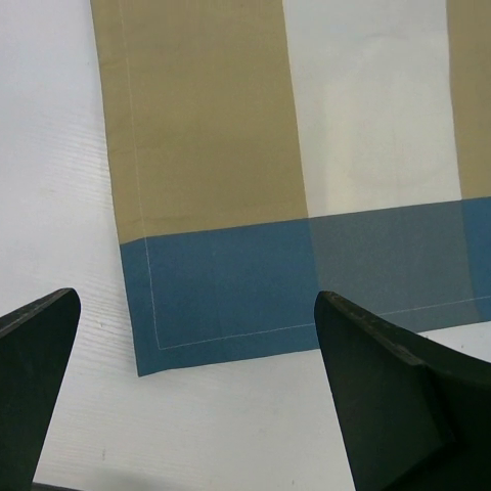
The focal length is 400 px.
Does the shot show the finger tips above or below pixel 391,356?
The finger tips appear above pixel 391,356 in the shot.
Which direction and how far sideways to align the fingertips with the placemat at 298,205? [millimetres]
The horizontal offset in the image from the tool tip to the placemat at 298,205 is 75 mm right.
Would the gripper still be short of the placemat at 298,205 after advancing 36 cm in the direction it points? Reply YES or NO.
NO
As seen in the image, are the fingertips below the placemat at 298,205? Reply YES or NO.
YES.
